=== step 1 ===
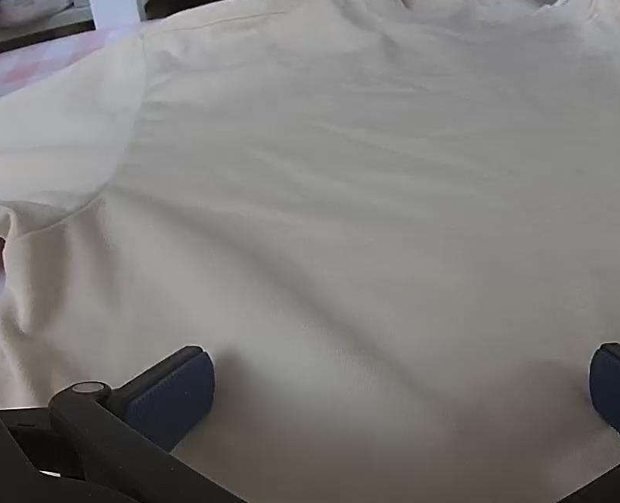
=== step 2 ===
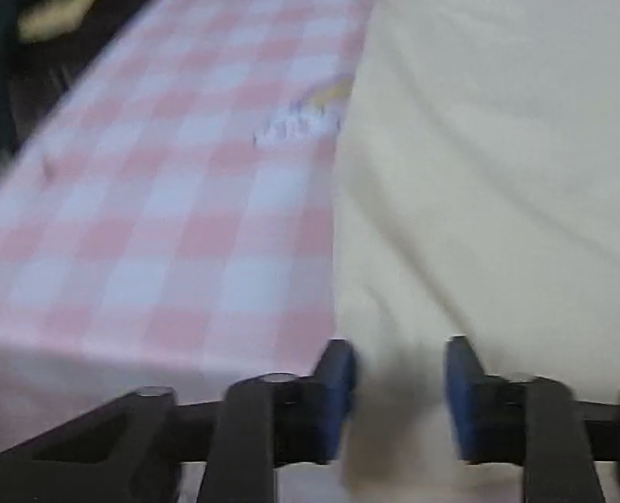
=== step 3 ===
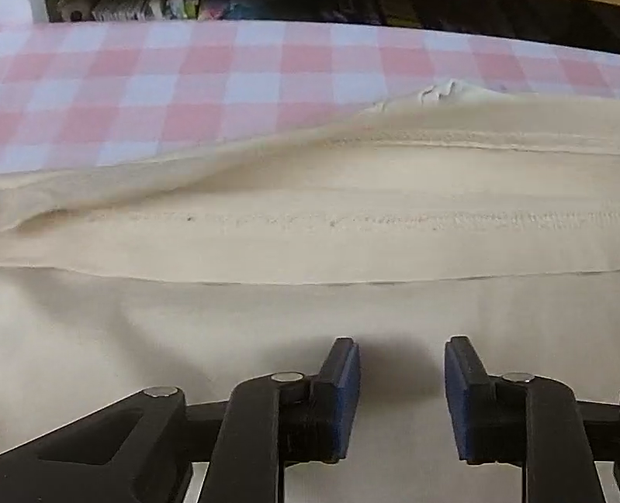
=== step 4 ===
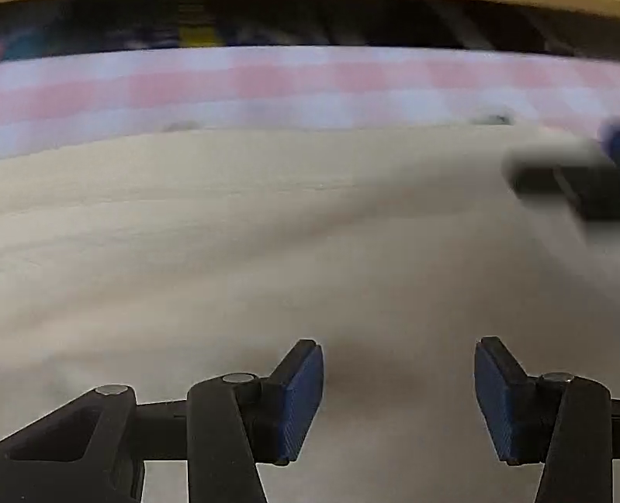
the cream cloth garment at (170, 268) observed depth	20.8 centimetres
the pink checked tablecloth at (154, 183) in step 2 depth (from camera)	26.8 centimetres
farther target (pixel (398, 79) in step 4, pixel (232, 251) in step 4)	pixel (398, 79) in step 4
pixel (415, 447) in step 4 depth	17.5 centimetres
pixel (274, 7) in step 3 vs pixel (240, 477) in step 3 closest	pixel (240, 477) in step 3
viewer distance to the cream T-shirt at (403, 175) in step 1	22.2 centimetres
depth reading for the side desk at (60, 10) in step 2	45.5 centimetres
